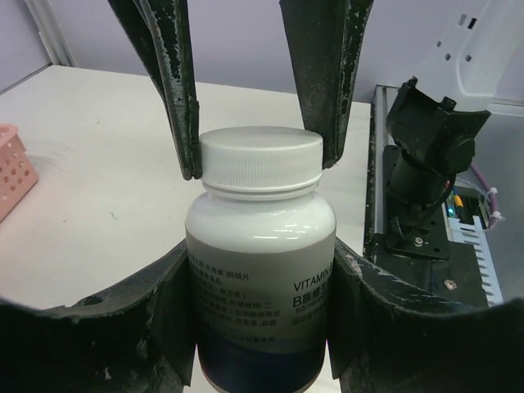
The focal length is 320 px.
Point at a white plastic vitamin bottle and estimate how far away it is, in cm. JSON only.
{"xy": [260, 227], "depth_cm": 8.4}
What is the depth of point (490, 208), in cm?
40.1
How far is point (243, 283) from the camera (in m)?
0.087
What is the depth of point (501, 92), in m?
0.582
